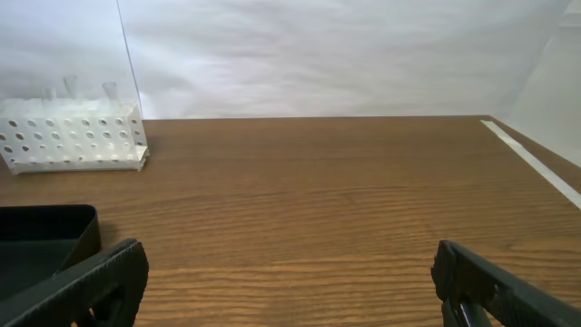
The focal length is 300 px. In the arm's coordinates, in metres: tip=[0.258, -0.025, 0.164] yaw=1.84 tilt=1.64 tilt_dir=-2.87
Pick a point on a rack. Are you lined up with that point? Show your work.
Rack: at (73, 136)
Going straight down, the gripper lands: below the image
Error right in the image ≈ -0.312 m
Error up in the image ≈ 0.277 m
Image right, in the arm's axes = (cos(yaw), sin(yaw)) = (cos(1.84), sin(1.84)) = (-0.266, 0.964)
Image up, in the arm's axes = (-sin(yaw), cos(yaw)) = (-0.964, -0.266)
Move = error right × image right + error up × image up = -0.312 × (-0.266, 0.964) + 0.277 × (-0.964, -0.266) = (-0.184, -0.374) m
New position = tip + move = (0.258, -0.025) + (-0.184, -0.374) = (0.074, -0.399) m
Distance to move = √((-0.184)² + (-0.374)²) = 0.417 m
Lined up (within 0.02 m)? 0.417 ≥ 0.02, so no
